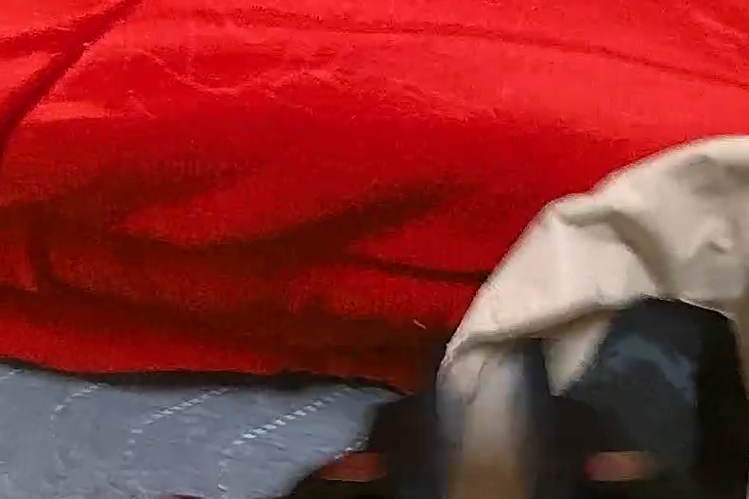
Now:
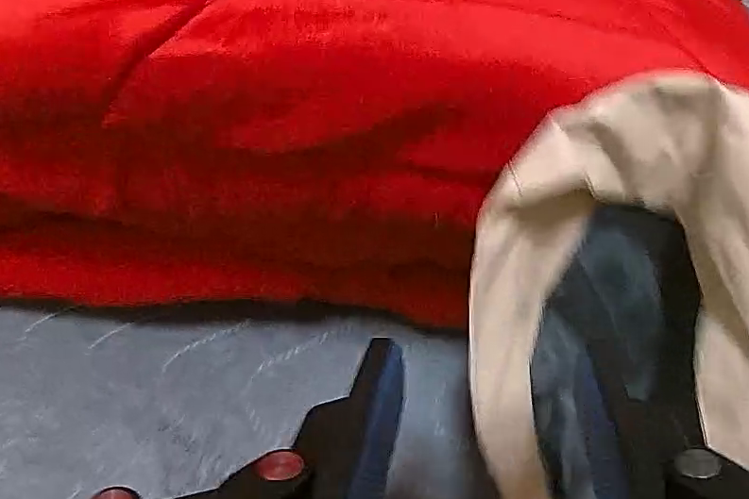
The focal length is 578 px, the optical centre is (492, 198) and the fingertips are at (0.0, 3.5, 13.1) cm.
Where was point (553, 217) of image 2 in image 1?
[553, 336]
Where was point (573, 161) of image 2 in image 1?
[579, 272]
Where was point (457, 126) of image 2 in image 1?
[438, 209]
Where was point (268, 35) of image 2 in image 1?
[162, 91]
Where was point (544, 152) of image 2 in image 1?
[535, 262]
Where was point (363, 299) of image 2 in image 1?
[352, 373]
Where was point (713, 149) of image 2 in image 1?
out of view
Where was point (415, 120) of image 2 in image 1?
[378, 201]
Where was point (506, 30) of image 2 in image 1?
[507, 73]
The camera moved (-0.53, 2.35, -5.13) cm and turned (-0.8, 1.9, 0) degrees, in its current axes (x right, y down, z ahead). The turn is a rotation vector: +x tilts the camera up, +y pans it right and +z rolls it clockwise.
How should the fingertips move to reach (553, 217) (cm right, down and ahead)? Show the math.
Match in image 1: (553, 336)
Lens distortion: small
Corrected for the turn = (553, 336) rotated by (0.8, -1.9, 0) degrees = (534, 327)
Shift in y = 327 - 217 = 110 px
Pixels from centre = 327 - 198 = 129 px
Depth = (focal length · move down - pixels from centre · move ahead) / shift = (578 · 2.35 - 129 · (-5.13)) / 110 = (1358.3 - (-661.77)) / 110 = 2020.07 / 110 = 18.4 cm
Right of the camera = (x - centre x) · depth / focal length = (553 - 492) · 18.4 / 578 = 1.9 cm
Down from the camera = (y - centre y) · depth / focal length = (217 - 198) · 18.4 / 578 = 0.6 cm
Offset = (right, down, depth) - fingertips = (1.9, 0.6, 18.4) - (0.0, 3.5, 13.1) = (1.9, -2.9, 5.3) cm
Between the fingers? no
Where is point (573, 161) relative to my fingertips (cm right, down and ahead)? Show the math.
Match in image 1: (579, 272)
Lens distortion: small
Corrected for the turn = (579, 272) rotated by (0.8, -1.9, 0) degrees = (559, 264)
Shift in y = 264 - 161 = 103 px
Pixels from centre = 264 - 198 = 66 px
Depth = (focal length · move down - pixels from centre · move ahead) / shift = (578 · 2.35 - 66 · (-5.13)) / 103 = (1358.3 - (-338.58)) / 103 = 1696.88 / 103 = 16.5 cm
Right of the camera = (x - centre x) · depth / focal length = (573 - 492) · 16.5 / 578 = 2.3 cm
Down from the camera = (y - centre y) · depth / focal length = (161 - 198) · 16.5 / 578 = -1.1 cm
Offset = (right, down, depth) - fingertips = (2.3, -1.1, 16.5) - (0.0, 3.5, 13.1) = (2.3, -4.6, 3.4) cm
Between the fingers? no
